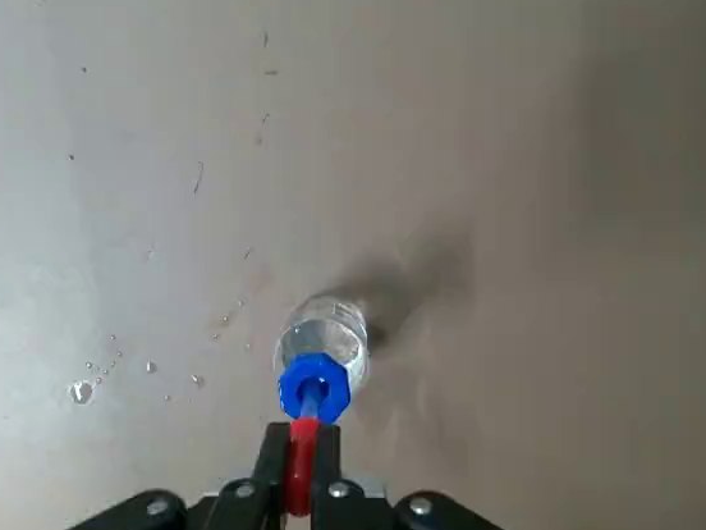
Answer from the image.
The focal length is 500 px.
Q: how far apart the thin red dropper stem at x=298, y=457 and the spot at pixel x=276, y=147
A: 22.7 cm
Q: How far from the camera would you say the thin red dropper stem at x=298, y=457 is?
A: 13.6 cm
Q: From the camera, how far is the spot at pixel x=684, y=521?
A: 37.6 cm
